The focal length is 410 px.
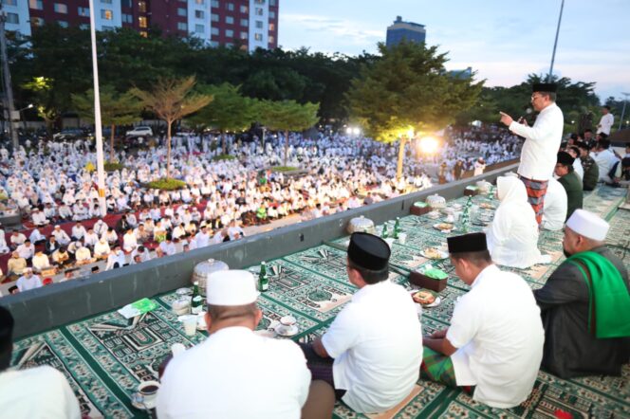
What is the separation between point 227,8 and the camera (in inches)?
1876

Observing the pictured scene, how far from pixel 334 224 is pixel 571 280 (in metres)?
3.60

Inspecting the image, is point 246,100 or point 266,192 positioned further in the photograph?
point 246,100

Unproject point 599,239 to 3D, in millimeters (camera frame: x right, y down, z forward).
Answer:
(1905, 200, 2760)

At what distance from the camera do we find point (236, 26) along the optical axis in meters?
49.0

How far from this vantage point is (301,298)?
13.7ft

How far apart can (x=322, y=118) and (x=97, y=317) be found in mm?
37902

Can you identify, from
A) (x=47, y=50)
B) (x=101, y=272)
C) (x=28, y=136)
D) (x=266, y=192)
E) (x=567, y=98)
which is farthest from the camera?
(x=567, y=98)

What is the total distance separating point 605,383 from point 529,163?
2.96 m

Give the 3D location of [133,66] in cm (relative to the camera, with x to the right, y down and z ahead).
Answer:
(-1051, -826, 2381)

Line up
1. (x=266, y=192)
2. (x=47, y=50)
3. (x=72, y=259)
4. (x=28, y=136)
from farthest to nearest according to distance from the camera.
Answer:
(x=28, y=136), (x=47, y=50), (x=266, y=192), (x=72, y=259)

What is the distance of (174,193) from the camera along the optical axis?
15.6 m

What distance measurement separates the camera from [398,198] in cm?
741

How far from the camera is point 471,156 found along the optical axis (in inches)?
1265

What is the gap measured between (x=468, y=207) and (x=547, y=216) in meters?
1.31

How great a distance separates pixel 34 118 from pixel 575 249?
39.7 m

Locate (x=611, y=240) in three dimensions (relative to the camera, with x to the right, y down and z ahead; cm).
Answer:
(448, 47, 622)

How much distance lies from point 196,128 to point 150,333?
29982mm

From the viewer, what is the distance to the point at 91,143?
2577cm

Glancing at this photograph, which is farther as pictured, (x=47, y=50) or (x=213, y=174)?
(x=47, y=50)

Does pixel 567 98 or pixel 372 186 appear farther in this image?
pixel 567 98

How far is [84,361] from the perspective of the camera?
3.04m

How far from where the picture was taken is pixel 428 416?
2600 mm
